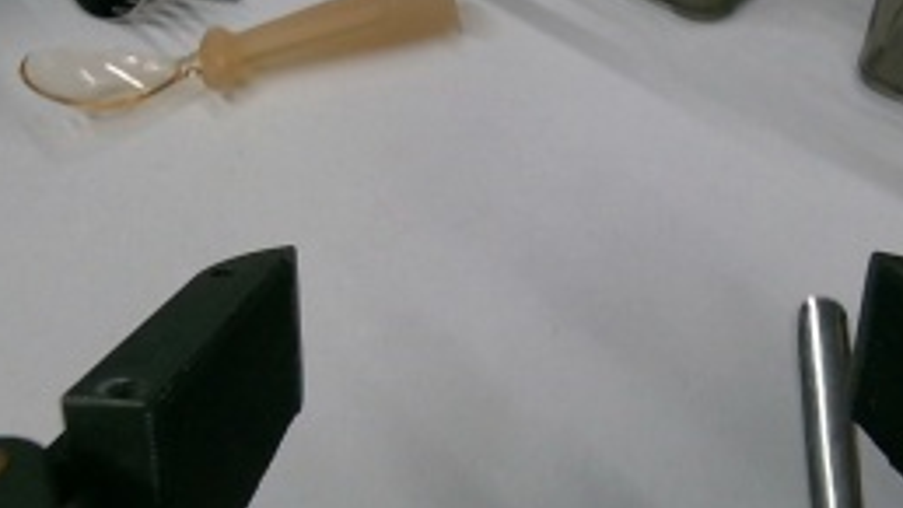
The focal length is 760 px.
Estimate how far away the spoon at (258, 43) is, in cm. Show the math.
Actual size ~ 13.7 cm
Edges: (37, 91), (451, 3)
Apparent size = sqrt((451 - 37)**2 + (91 - 3)**2) = 423 px
Depth = focal length * actual size / apparent size = 760 * 13.7 / 423 = 24.6 cm
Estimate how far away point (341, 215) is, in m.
0.193
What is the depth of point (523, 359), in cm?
16.1
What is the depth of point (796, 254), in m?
0.169
